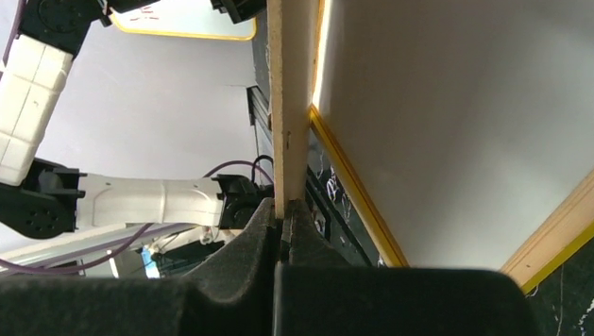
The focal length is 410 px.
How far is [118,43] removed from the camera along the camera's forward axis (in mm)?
749

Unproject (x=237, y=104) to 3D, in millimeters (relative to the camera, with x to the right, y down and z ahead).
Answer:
(-132, -142, 910)

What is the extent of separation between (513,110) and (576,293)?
10.5 centimetres

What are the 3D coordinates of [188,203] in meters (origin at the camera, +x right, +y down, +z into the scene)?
(-0.153, 0.050, 0.584)

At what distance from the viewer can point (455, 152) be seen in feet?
0.942

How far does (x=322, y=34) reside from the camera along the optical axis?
17.93 inches

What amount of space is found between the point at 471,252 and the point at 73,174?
47.3 cm

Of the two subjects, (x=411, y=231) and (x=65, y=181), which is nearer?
(x=411, y=231)

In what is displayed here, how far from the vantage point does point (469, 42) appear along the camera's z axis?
24.8cm

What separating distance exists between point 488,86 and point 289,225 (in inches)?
7.35

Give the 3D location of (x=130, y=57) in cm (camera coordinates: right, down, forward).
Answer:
(-31.3, -21.0, 77.0)

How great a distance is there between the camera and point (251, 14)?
0.450 m

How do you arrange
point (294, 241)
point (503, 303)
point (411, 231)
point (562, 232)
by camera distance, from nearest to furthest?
point (503, 303) → point (294, 241) → point (562, 232) → point (411, 231)

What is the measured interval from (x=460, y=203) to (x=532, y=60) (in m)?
0.120

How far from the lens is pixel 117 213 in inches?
21.43

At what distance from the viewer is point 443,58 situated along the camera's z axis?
274 millimetres

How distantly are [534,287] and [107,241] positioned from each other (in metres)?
0.802

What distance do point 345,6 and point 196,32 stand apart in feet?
1.207

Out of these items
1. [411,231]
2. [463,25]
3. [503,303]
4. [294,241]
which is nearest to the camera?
[503,303]

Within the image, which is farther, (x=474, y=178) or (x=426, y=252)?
(x=426, y=252)

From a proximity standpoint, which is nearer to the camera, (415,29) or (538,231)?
(538,231)

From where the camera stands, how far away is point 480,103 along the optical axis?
0.828 ft

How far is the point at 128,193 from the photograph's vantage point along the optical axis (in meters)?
0.551
